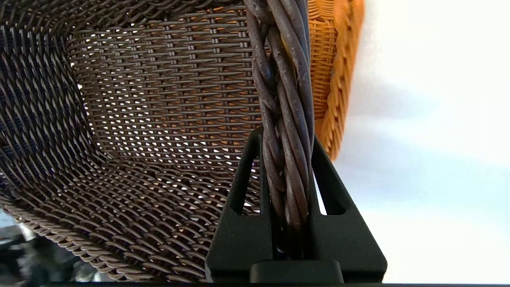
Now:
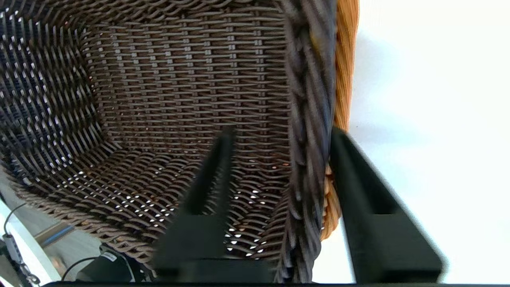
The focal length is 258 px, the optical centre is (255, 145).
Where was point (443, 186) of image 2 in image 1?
[417, 166]
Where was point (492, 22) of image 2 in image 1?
[454, 46]
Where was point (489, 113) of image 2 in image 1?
[452, 111]
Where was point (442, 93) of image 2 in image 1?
[420, 94]
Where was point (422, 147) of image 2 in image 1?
[403, 134]
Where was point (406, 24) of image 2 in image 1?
[397, 42]
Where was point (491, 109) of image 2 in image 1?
[453, 108]
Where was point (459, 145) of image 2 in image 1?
[430, 134]
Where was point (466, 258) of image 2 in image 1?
[431, 226]
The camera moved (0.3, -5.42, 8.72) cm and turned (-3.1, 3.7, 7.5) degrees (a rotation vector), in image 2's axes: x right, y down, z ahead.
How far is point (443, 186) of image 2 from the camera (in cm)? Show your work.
In image 1: (417, 166)
Lens distortion: small
With the camera's turn undone = (417, 166) rotated by (3.1, -3.7, -7.5) degrees = (395, 132)
Parallax in y = 132 - 186 = -54 px
Pixels from centre = 132 - 145 = -13 px
Depth = (focal length * move down - pixels from centre * move ahead) / parallax = (258 * (-5.42) - (-13) * 8.72) / (-54) = (-1398.36 - (-113.36)) / (-54) = -1285 / (-54) = 23.8 cm
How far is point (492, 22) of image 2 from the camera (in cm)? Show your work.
In image 1: (454, 46)
Lens distortion: small
With the camera's turn undone = (454, 46) rotated by (3.1, -3.7, -7.5) degrees = (418, 11)
Parallax in x = 418 - 492 = -74 px
Pixels from centre = 418 - 255 = 163 px
Depth = (focal length * move right - pixels from centre * move ahead) / parallax = (258 * 0.3 - 163 * 8.72) / (-74) = (77.4 - 1421.36) / (-74) = -1343.96 / (-74) = 18.2 cm
